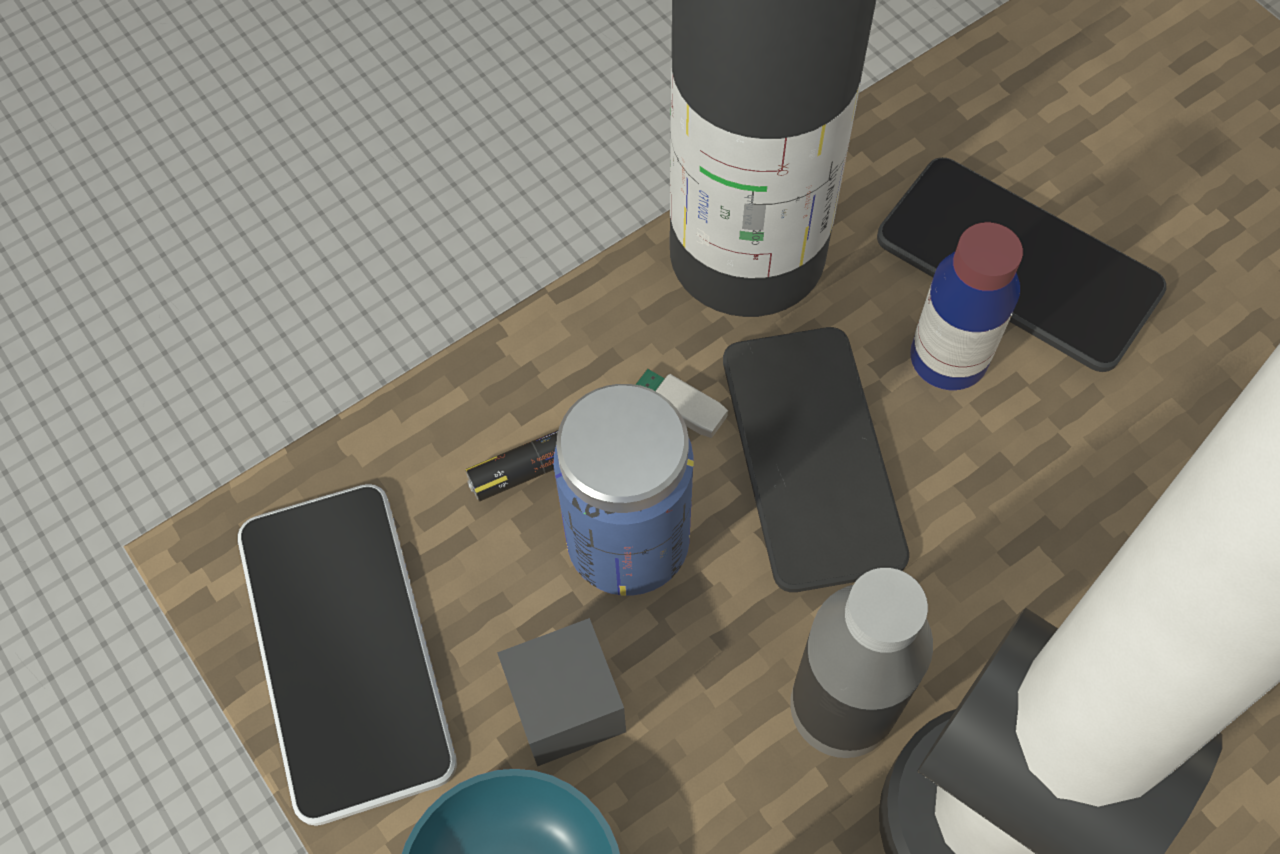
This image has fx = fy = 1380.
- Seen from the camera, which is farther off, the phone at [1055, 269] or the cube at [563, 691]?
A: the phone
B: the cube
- A: the phone
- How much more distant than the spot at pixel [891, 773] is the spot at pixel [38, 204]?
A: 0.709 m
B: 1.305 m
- B: 1.305 m
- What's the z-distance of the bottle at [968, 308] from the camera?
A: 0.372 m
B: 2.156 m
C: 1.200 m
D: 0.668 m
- D: 0.668 m
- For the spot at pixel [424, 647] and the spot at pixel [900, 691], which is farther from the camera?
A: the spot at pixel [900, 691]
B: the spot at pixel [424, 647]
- B: the spot at pixel [424, 647]
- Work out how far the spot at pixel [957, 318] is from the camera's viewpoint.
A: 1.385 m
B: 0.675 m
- B: 0.675 m
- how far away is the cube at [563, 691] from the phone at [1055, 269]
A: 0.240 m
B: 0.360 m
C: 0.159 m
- B: 0.360 m
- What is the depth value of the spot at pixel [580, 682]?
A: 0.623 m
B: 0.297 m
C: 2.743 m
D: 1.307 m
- A: 0.623 m
